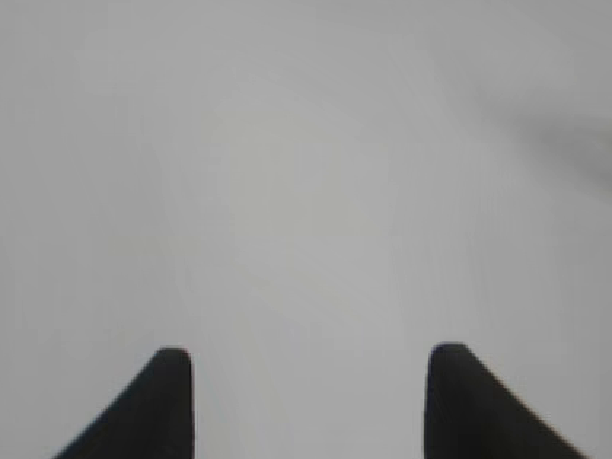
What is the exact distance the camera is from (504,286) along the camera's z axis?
43.6cm

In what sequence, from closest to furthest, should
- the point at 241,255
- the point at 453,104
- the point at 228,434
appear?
the point at 228,434 → the point at 241,255 → the point at 453,104

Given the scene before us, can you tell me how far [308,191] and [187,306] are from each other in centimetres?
11.7

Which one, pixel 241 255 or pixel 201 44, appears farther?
pixel 201 44

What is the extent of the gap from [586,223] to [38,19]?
1.577 ft

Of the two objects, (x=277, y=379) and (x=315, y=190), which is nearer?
(x=277, y=379)

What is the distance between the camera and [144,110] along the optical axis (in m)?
0.544

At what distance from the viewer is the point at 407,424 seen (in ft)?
1.257

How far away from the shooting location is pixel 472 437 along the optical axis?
0.313 ft

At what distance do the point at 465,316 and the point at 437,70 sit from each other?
22.9 centimetres

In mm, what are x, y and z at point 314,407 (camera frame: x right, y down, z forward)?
(4, 95, 390)

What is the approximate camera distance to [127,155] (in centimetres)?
51.3

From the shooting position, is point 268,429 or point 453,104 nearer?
point 268,429

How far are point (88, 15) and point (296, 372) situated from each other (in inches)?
15.61

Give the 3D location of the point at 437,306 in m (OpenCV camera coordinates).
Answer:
(0.078, 0.045, 0.428)

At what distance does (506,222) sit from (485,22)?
0.223 metres

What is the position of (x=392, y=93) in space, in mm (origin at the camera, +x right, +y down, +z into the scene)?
(67, -105, 551)

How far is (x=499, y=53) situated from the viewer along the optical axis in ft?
1.908

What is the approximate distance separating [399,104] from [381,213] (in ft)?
0.368

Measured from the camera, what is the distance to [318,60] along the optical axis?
579mm

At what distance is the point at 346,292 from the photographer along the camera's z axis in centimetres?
43.6

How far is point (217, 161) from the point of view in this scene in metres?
0.507

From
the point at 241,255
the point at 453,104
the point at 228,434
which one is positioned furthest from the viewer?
the point at 453,104
